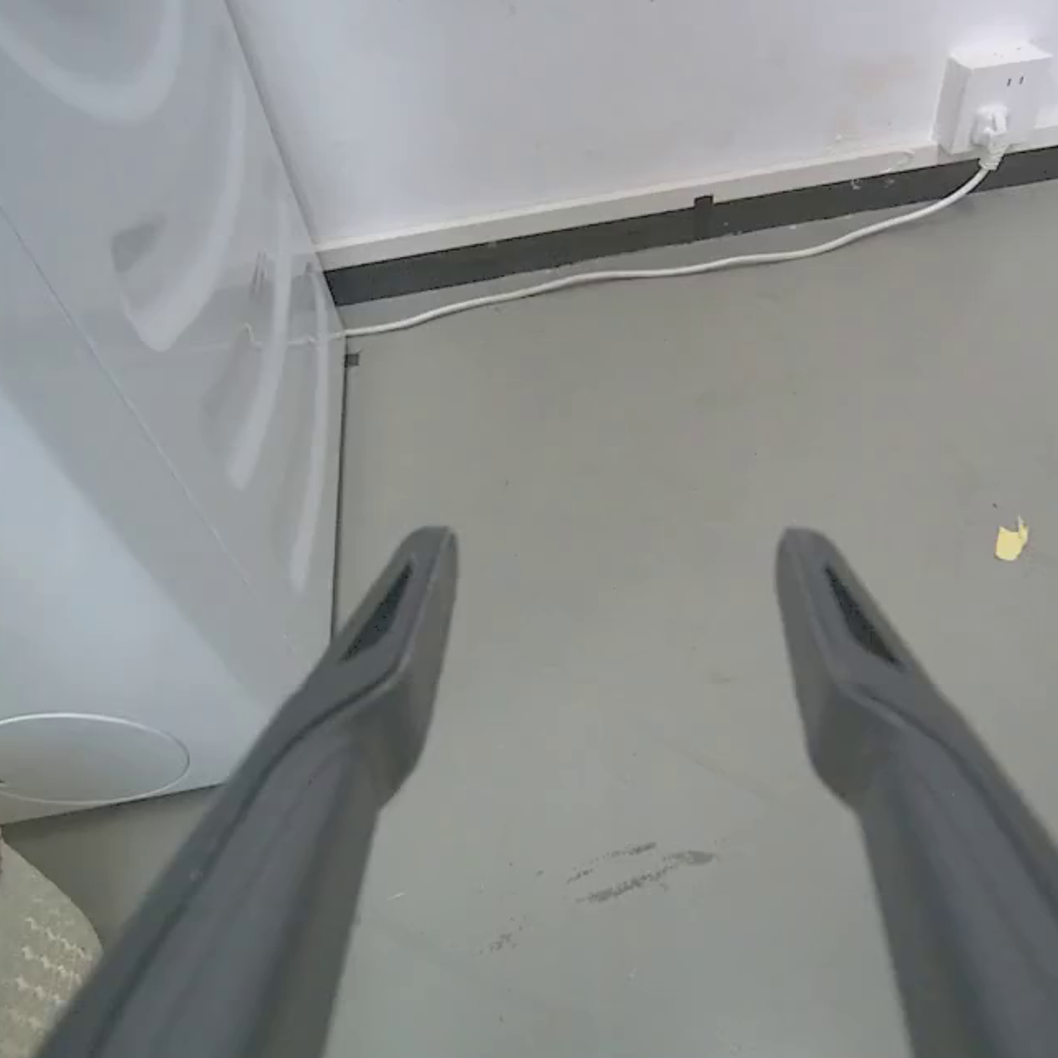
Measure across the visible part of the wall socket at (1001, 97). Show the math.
True size ≈ 11.3 cm
Opposite edges: (940, 97), (1048, 97)
Size in pixels = 1048 − 940 = 108 px
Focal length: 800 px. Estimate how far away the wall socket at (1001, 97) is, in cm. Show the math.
Distance from the camera = focal length × true size ÷ size in pixels = 800 × 11.3 ÷ 108 = 83.7 cm
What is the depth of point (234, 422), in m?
0.469
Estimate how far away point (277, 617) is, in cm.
47.6
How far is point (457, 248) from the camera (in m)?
0.834
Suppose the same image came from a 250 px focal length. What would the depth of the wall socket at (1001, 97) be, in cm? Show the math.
Distance from the camera = focal length × true size ÷ size in pixels = 250 × 11.3 ÷ 108 = 26.2 cm
